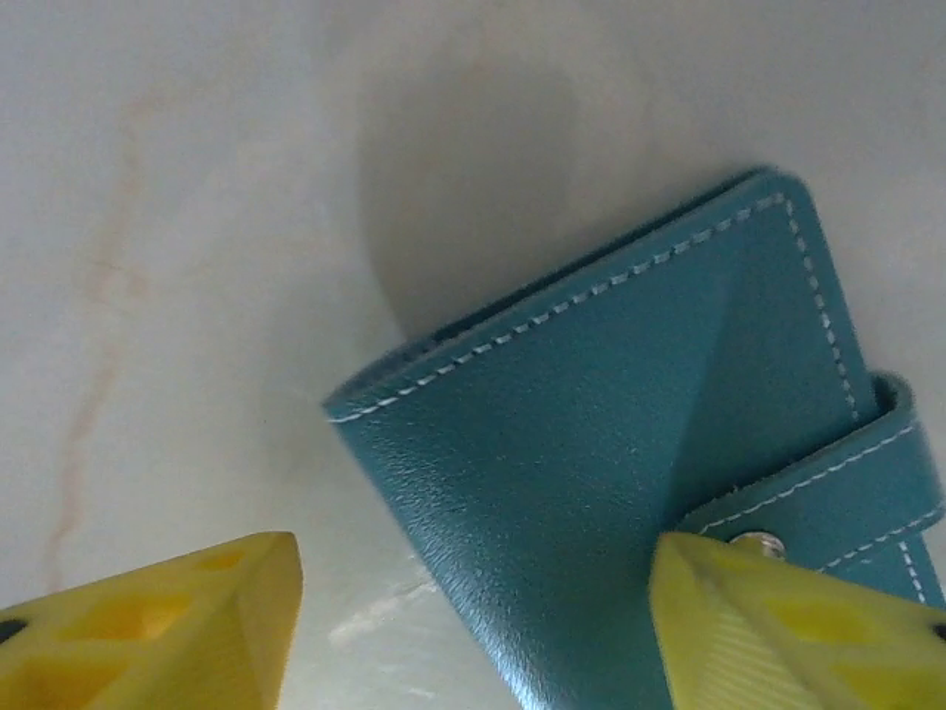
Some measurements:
Query: how far do my fingers have to go to hit the teal wallet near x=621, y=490, each way
Options: 2.3 centimeters to the right, 1.2 centimeters up, 0.4 centimeters forward | 2.3 centimeters to the left, 1.2 centimeters up, 0.4 centimeters forward
Result: 2.3 centimeters to the right, 1.2 centimeters up, 0.4 centimeters forward
